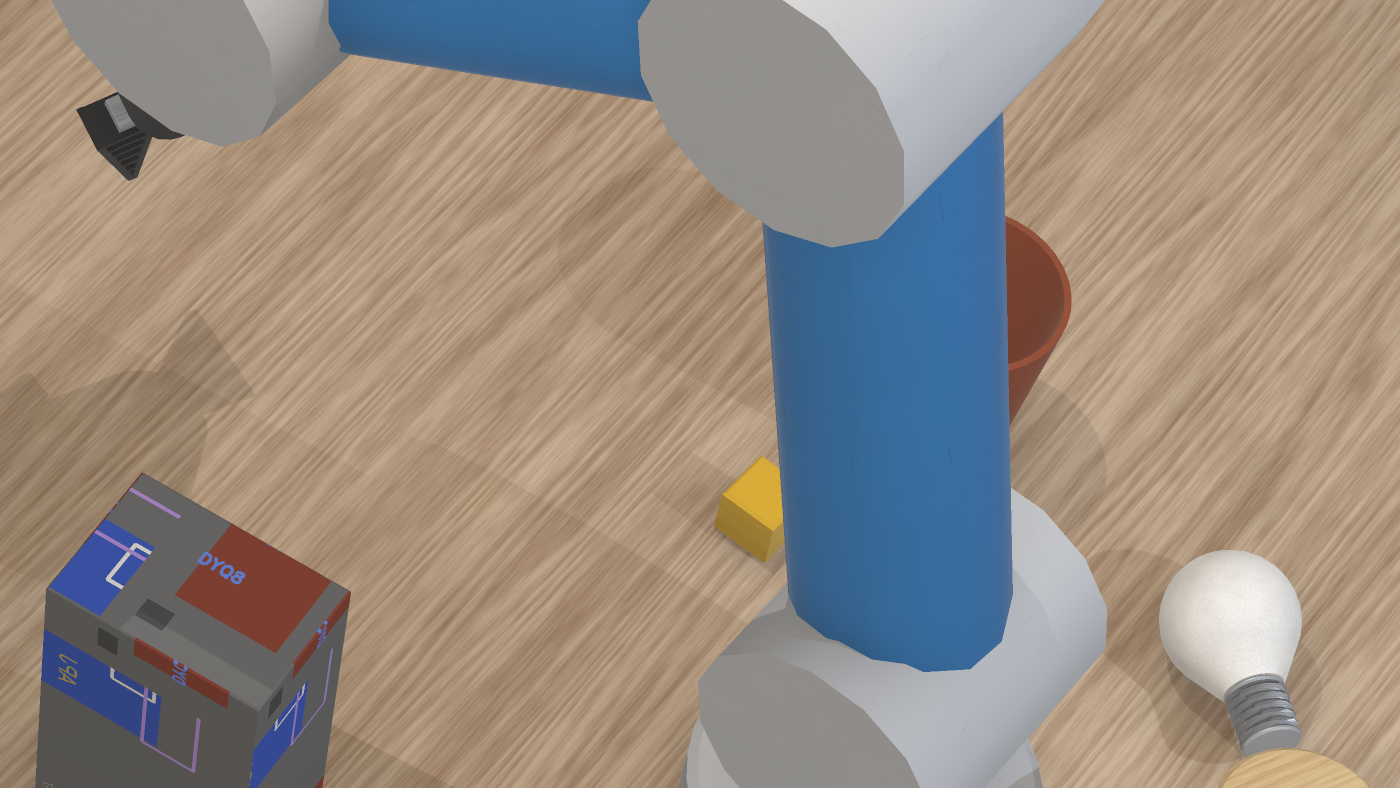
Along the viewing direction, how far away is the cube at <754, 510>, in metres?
2.04 metres
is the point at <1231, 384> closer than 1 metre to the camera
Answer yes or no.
No
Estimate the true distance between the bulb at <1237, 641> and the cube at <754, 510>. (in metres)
0.20 metres
